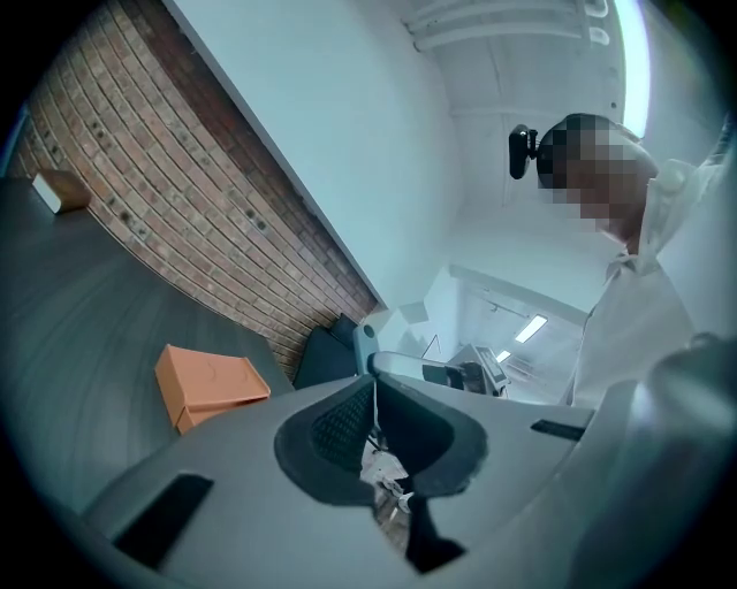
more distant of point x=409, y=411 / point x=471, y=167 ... point x=471, y=167
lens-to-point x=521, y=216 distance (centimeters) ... 143.7
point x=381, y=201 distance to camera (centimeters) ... 95.4
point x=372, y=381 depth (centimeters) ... 10.1
